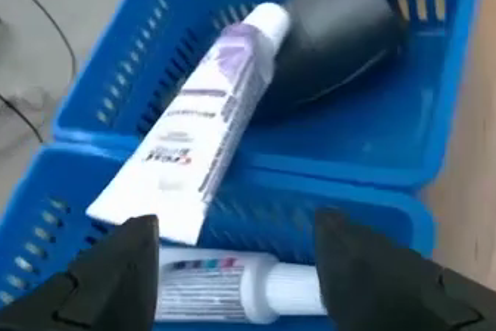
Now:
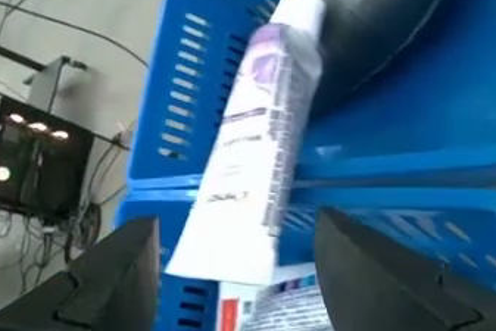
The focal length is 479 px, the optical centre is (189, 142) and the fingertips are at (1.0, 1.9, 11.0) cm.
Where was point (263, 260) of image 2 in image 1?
[192, 222]
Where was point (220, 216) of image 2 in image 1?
[155, 175]
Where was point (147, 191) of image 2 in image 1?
[73, 144]
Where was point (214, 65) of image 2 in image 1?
[164, 49]
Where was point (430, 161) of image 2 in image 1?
[353, 171]
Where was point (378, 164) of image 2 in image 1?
[311, 163]
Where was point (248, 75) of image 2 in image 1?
[214, 59]
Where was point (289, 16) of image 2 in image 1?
[259, 24]
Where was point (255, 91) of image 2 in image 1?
[218, 75]
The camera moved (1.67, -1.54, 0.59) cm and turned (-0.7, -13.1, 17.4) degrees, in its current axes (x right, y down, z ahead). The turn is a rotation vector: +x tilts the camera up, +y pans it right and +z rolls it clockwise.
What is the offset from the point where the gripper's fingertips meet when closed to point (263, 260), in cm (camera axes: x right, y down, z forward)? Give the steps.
Same point in image 1: (192, 222)
Lens distortion: small
Corrected for the turn = (192, 222) rotated by (0.7, 13.1, -17.4) degrees = (326, 197)
Shift in x = 326 − 263 = 63 px
Pixels from centre = 326 − 189 = 137 px
Depth = (focal length × move right − pixels from centre × move ahead) / shift = (479 × 1.67 − 137 × 0.59) / 63 = (799.93 − 80.83) / 63 = 719.1 / 63 = 11.4 cm
Right of the camera = (x − centre x) × depth / focal length = (263 − 189) × 11.4 / 479 = 1.8 cm
Down from the camera = (y − centre y) × depth / focal length = (260 − 142) × 11.4 / 479 = 2.8 cm
Offset = (right, down, depth) − fingertips = (1.8, 2.8, 11.4) − (1.0, 1.9, 11.0) = (0.8, 0.9, 0.4) cm
Between the fingers? maybe
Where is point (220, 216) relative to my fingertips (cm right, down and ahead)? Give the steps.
Same point in image 1: (155, 175)
Lens distortion: small
Corrected for the turn = (155, 175) rotated by (0.7, 13.1, -17.4) degrees = (274, 162)
Shift in x = 274 − 220 = 54 px
Pixels from centre = 274 − 189 = 85 px
Depth = (focal length × move right − pixels from centre × move ahead) / shift = (479 × 1.67 − 85 × 0.59) / 54 = (799.93 − 50.15) / 54 = 749.78 / 54 = 13.9 cm
Right of the camera = (x − centre x) × depth / focal length = (220 − 189) × 13.9 / 479 = 0.9 cm
Down from the camera = (y − centre y) × depth / focal length = (216 − 142) × 13.9 / 479 = 2.1 cm
Offset = (right, down, depth) − fingertips = (0.9, 2.1, 13.9) − (1.0, 1.9, 11.0) = (-0.1, 0.2, 2.9) cm
Between the fingers? no
